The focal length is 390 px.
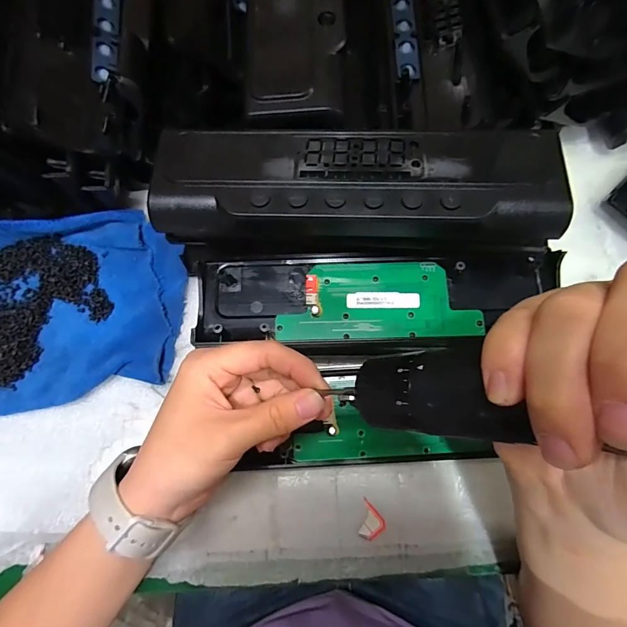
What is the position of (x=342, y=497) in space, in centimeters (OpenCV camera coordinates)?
(2.1, 12.9, 27.0)

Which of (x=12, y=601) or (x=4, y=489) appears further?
(x=4, y=489)

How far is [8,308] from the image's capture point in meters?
0.309

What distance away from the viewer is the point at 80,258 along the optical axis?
0.316m

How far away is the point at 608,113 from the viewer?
308mm

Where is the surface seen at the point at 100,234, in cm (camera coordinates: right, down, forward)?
(-17.5, -6.5, 31.6)

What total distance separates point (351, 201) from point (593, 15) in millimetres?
239

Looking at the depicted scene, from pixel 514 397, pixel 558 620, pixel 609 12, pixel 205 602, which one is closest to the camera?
pixel 514 397

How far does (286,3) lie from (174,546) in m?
0.372

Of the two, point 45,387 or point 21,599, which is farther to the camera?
point 45,387

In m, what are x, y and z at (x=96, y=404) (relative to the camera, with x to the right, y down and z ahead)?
(-0.166, 0.070, 0.293)

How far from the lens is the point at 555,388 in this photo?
0.105 metres

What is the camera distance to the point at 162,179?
0.231 m

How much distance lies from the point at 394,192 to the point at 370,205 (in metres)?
0.017

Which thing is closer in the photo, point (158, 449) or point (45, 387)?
point (158, 449)

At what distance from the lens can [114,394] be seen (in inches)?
11.59

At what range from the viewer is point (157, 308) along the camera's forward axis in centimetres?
30.0

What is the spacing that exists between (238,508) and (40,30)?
0.363 m

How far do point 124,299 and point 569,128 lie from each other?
411 mm

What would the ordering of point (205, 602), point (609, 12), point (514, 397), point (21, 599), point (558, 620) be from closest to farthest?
point (514, 397)
point (558, 620)
point (21, 599)
point (609, 12)
point (205, 602)

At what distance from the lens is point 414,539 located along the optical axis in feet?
0.870

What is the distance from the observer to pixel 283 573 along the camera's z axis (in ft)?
0.859
